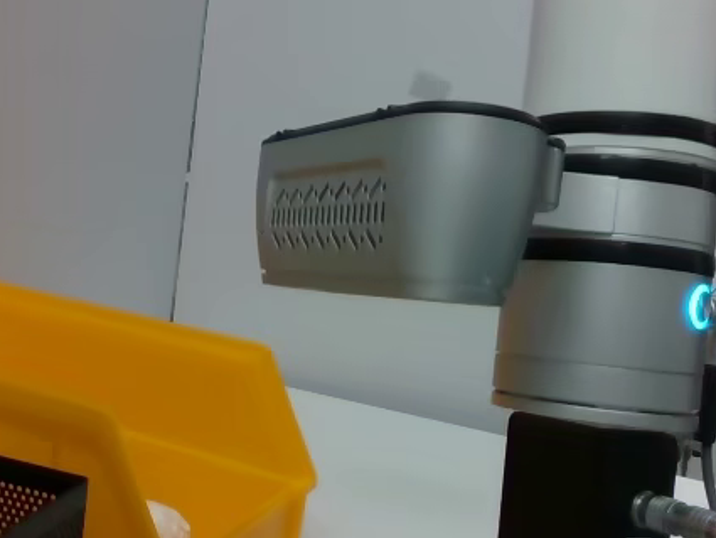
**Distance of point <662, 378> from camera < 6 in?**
no

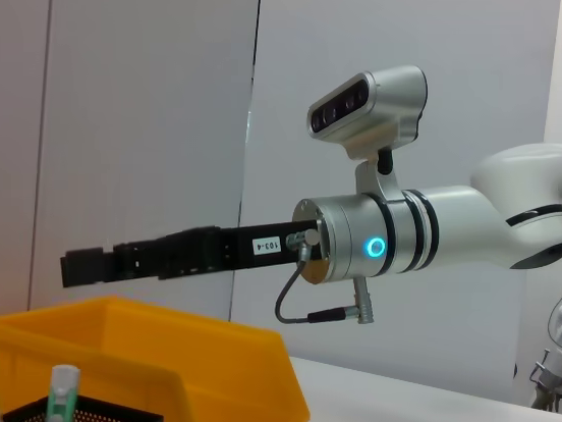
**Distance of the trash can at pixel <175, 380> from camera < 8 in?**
no

